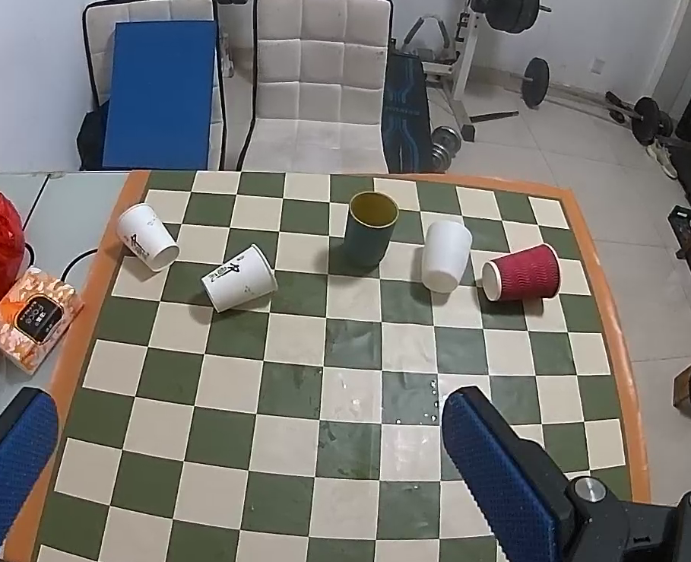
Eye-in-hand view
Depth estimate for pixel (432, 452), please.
About 0.563 m from the camera.

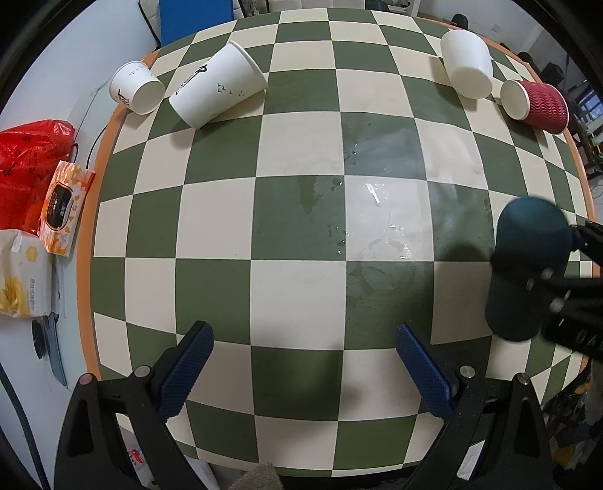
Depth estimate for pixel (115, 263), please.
About 0.207 m from the camera.

